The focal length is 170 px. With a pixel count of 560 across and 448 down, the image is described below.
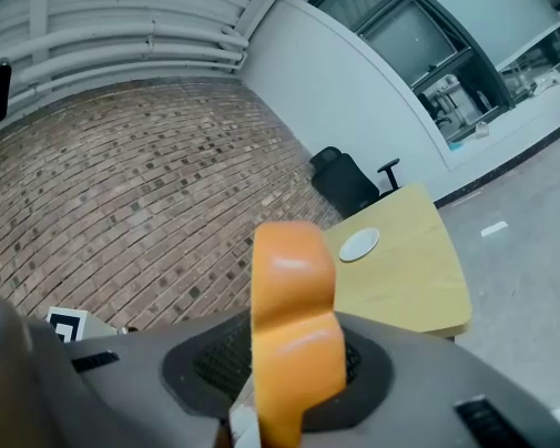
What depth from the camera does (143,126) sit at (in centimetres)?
78.6

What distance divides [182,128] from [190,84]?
2.250 feet

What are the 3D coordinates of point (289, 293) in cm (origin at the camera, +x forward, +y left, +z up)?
(7.9, -0.5, -3.4)

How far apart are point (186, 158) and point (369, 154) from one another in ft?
5.208

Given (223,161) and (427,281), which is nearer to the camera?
(427,281)

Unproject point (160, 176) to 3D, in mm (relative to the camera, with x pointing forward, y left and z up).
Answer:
(758, 626, 252)

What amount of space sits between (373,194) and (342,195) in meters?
0.342

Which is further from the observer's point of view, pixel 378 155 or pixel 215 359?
pixel 378 155

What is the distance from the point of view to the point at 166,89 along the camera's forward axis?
39.50 inches

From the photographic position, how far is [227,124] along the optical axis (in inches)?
48.00

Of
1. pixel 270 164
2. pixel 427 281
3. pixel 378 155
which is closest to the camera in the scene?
pixel 427 281

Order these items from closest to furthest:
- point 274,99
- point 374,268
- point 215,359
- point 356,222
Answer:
1. point 215,359
2. point 374,268
3. point 356,222
4. point 274,99

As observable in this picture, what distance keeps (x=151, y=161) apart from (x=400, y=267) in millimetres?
1151

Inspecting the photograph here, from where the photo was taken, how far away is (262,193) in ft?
3.695

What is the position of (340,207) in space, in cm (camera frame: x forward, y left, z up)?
(167.7, -62.9, 16.8)

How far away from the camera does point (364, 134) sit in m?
1.419

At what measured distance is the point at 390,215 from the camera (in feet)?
1.750

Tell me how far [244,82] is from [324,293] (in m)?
2.454

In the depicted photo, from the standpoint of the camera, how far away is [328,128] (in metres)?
1.566

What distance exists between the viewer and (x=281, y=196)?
1223 millimetres

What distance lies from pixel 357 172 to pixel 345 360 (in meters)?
1.742

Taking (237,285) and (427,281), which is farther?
(237,285)

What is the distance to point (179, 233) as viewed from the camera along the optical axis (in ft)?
2.350
